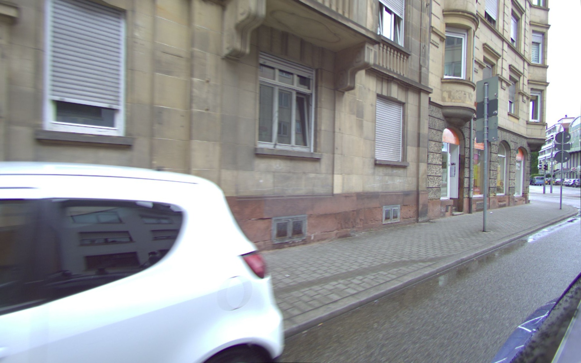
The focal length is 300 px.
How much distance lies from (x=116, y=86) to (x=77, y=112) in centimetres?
66

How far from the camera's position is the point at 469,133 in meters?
11.9

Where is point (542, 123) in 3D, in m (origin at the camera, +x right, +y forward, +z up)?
(14.85, 17.46, 3.04)

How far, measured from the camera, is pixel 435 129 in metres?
10.0

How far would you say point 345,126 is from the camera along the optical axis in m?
6.86

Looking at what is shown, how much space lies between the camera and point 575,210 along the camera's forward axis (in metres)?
13.8

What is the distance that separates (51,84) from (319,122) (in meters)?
4.51

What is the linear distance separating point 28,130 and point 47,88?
607 mm

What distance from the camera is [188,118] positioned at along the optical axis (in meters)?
4.72

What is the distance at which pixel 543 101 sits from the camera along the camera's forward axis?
17676 millimetres

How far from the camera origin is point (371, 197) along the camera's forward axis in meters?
7.88

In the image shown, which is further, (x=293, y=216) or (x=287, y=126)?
(x=287, y=126)

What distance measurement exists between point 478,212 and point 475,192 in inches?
38.5

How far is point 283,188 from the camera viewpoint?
18.9 feet

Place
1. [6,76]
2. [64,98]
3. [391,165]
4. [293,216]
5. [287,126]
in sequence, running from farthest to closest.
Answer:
[391,165], [287,126], [293,216], [64,98], [6,76]

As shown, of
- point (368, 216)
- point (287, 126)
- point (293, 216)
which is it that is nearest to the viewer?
point (293, 216)

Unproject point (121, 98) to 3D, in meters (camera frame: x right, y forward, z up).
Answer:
(-2.40, 4.36, 1.11)

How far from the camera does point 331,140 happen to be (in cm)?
660

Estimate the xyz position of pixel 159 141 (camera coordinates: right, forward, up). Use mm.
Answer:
(-1885, 4464, 523)

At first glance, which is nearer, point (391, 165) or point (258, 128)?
point (258, 128)

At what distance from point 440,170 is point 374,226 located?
13.4 feet

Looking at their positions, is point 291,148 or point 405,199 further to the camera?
point 405,199

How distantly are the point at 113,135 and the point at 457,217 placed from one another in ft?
35.1
